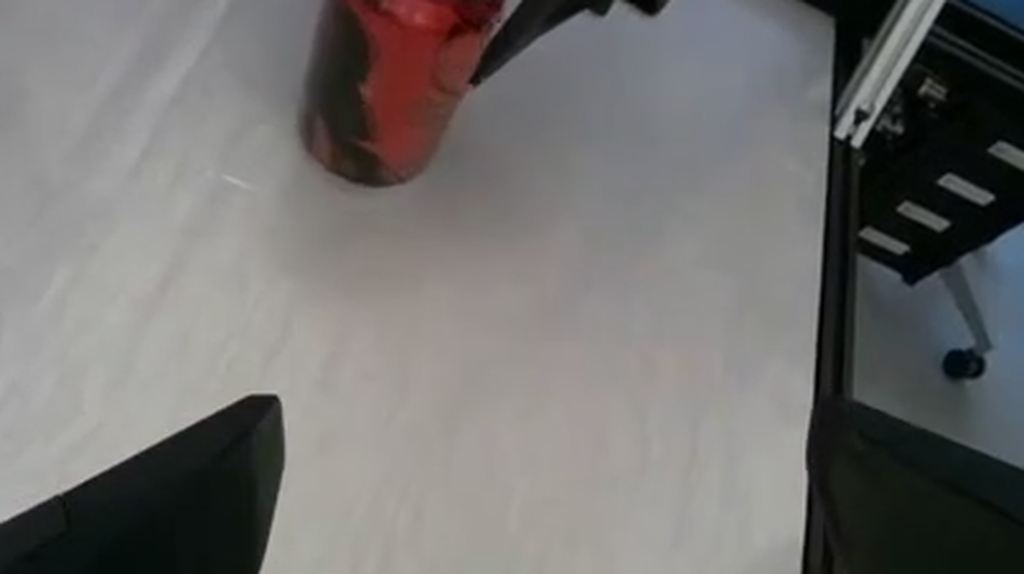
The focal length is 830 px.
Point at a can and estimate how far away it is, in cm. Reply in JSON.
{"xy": [412, 11], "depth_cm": 29.5}
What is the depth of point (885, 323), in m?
1.674
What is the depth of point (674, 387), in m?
0.389
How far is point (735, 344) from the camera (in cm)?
41.2
